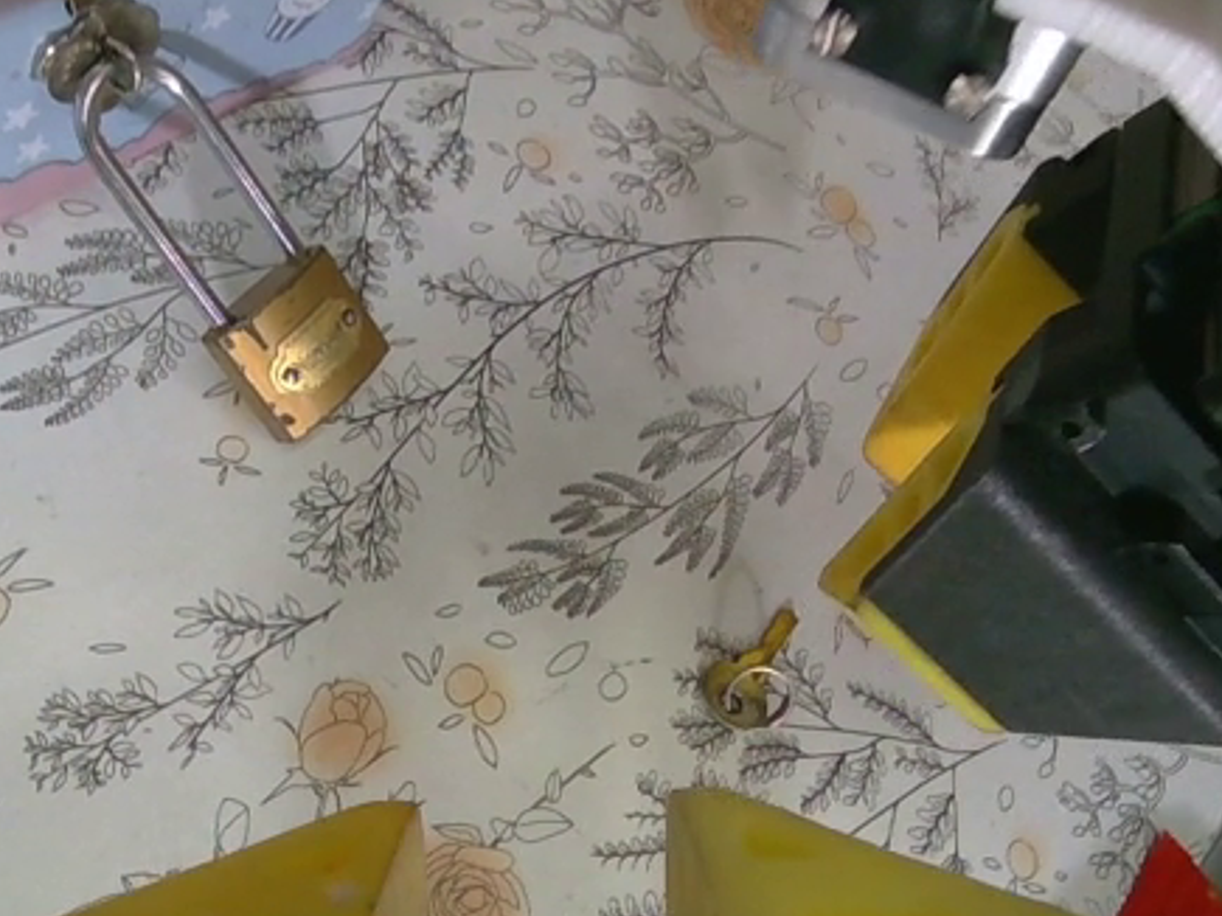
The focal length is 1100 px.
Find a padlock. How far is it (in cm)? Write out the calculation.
Pixel: (301, 341)
Edges: (102, 59), (341, 406)
Size in pixels = √((341 - 102)² + (406 - 59)²) = 421 px
Physical size ≈ 7.3 cm
Distance = focal length · physical size / size in pixels = 1100 · 7.3 / 421 = 19.1 cm
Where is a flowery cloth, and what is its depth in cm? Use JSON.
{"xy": [1, 636], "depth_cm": 18.4}
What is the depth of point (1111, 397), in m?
0.135
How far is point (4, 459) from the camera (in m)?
0.194
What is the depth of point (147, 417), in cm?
20.7
